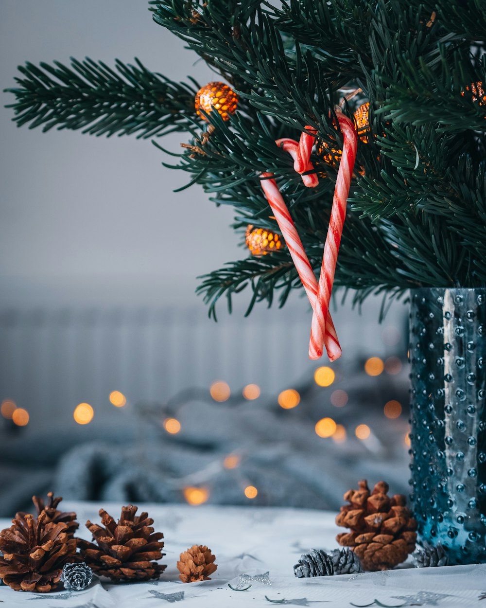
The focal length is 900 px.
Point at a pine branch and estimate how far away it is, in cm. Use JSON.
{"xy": [102, 98], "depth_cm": 55.0}
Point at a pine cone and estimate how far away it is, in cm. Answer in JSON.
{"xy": [377, 527], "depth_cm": 53.1}
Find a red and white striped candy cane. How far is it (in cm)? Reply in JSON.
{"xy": [334, 230], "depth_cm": 48.3}
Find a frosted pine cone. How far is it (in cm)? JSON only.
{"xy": [314, 564], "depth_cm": 50.5}
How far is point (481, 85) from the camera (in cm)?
45.2
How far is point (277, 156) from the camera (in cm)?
48.7
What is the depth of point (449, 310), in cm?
49.0
